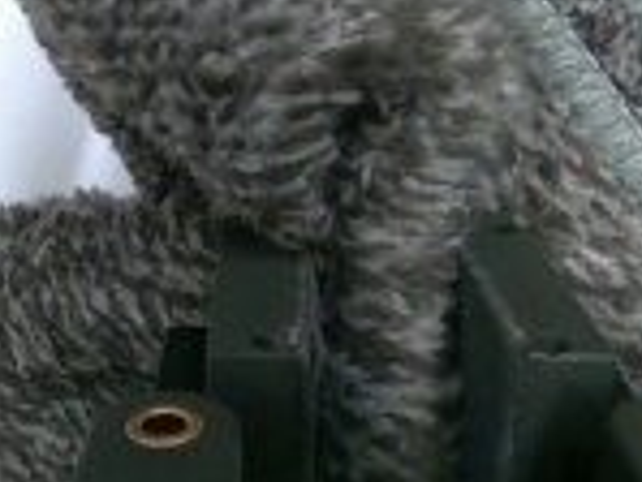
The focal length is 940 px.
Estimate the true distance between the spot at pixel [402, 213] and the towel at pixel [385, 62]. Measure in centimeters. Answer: About 1.5 centimeters.
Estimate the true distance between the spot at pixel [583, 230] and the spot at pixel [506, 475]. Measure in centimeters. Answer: About 3.7 centimeters.
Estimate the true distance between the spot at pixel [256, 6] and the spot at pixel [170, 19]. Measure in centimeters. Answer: About 0.9 centimeters.
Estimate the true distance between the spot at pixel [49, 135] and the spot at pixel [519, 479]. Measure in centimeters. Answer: About 24.3 centimeters.
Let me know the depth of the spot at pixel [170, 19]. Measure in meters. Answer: About 0.091 meters.
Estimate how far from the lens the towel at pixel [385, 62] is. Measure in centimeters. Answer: About 9.1 centimeters.
